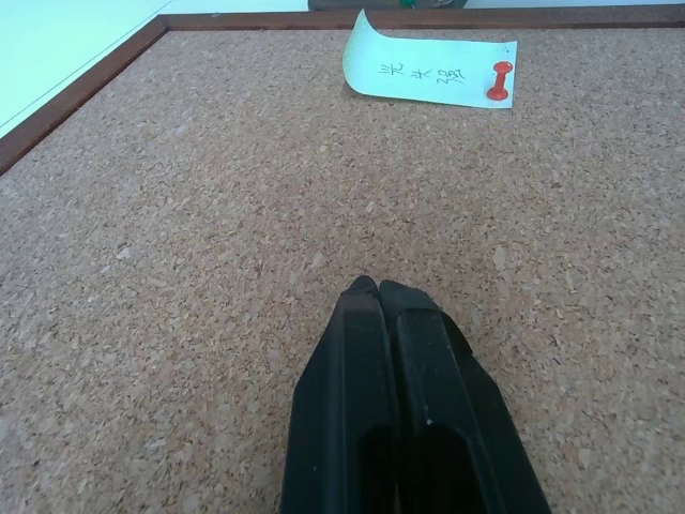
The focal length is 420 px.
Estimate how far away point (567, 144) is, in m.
0.14
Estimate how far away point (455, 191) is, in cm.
13.0
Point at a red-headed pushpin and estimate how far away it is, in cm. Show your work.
Location: (499, 80)
Edge pixels: (496, 99), (503, 62)
Size in pixels = √((503 − 496)² + (99 − 62)²) = 38 px
Physical size ≈ 1.3 cm
Depth = focal length × physical size ÷ size in pixels = 420 × 1.3 ÷ 38 = 14.4 cm
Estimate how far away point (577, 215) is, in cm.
11.9
